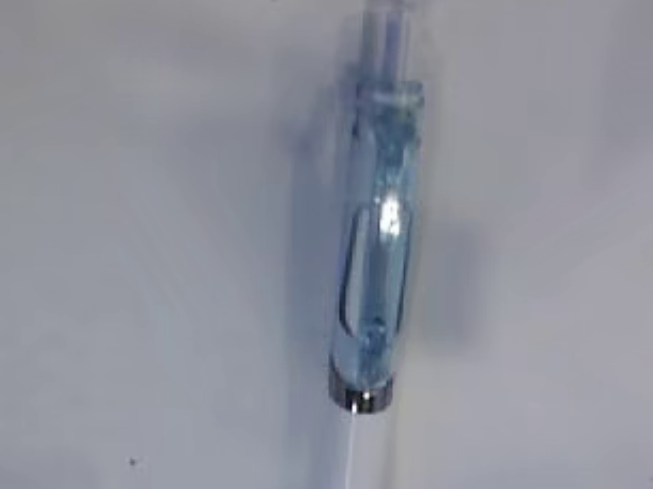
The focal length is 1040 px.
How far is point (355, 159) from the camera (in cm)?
17.1
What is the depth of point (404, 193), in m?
0.170
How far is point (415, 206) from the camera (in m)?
0.176
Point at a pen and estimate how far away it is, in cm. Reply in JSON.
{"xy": [385, 144], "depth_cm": 16.7}
